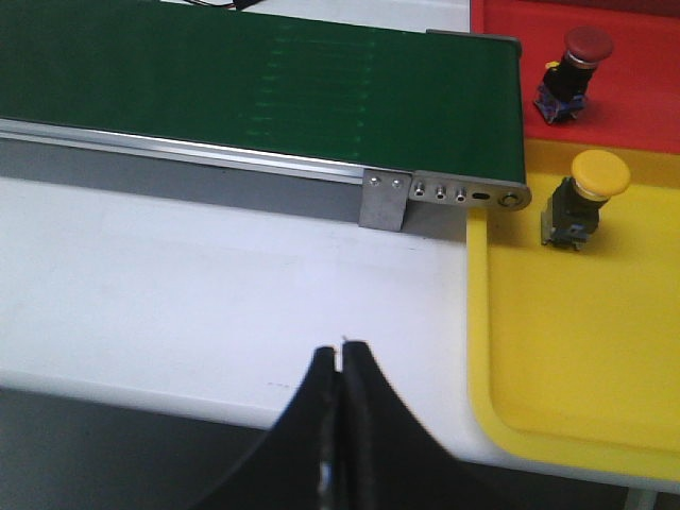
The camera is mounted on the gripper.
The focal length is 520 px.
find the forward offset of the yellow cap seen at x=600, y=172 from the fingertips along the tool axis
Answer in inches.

Around 9.6 inches forward.

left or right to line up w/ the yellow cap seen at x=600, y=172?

The answer is right.

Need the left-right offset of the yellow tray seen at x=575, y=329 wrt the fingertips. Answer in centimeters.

16.1 centimeters to the right, roughly.

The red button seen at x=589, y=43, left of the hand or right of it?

Looks like right.

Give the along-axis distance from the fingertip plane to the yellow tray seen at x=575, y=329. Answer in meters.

Close to 0.224 meters.

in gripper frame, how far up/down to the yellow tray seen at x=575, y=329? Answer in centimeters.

Move the gripper 11.4 centimeters down.

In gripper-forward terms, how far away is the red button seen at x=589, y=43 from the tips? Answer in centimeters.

The red button seen at x=589, y=43: 34.8 centimeters.

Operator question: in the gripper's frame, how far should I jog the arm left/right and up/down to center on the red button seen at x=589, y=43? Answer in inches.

Move the gripper 7.6 inches to the right and 2.8 inches up.

